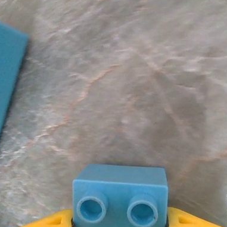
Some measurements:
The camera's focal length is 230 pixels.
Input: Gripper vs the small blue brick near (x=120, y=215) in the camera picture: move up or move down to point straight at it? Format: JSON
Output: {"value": "up"}
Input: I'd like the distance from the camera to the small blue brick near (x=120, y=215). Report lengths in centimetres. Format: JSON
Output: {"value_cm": 7.7}
